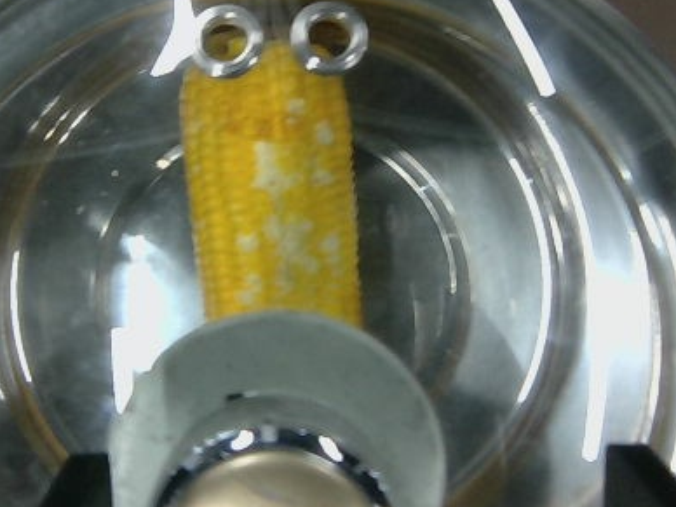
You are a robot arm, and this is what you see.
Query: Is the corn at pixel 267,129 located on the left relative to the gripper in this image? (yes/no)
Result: Yes.
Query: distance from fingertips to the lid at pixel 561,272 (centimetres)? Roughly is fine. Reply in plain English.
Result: 14 centimeters, roughly.
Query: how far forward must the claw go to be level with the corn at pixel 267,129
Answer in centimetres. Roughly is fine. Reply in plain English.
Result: 8 centimeters ahead.
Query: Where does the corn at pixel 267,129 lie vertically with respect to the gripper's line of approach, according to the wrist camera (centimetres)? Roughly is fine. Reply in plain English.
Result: Around 6 centimeters up, I think.
